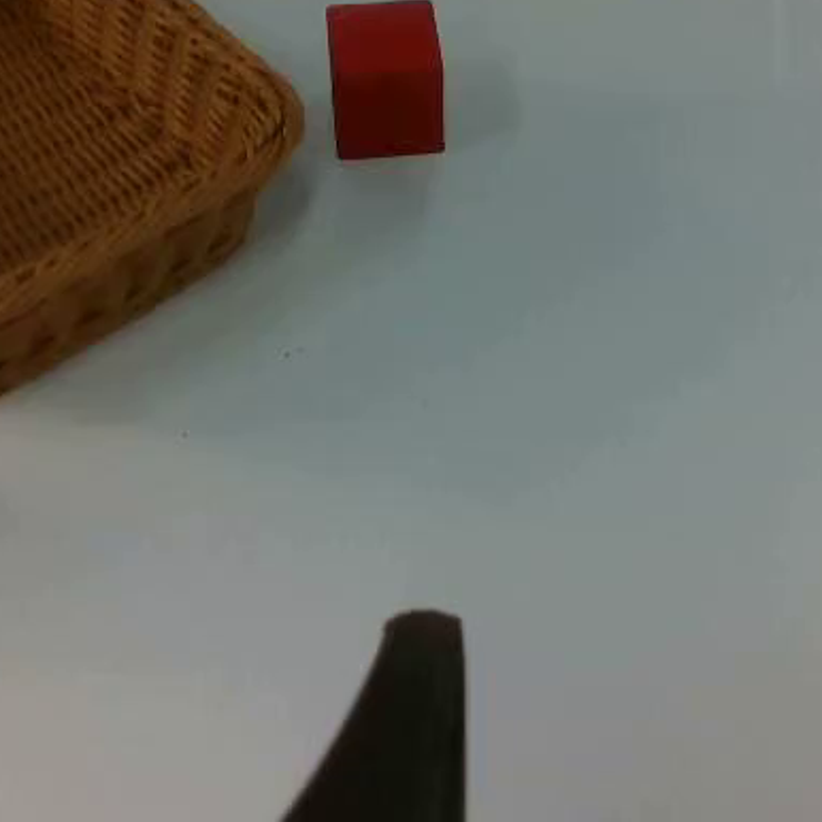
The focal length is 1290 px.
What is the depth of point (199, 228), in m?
0.50
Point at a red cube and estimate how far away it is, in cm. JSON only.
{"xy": [382, 43], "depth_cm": 55.9}
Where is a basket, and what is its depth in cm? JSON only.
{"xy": [9, 139], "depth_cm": 58.3}
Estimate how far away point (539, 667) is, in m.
0.42
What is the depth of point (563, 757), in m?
0.40
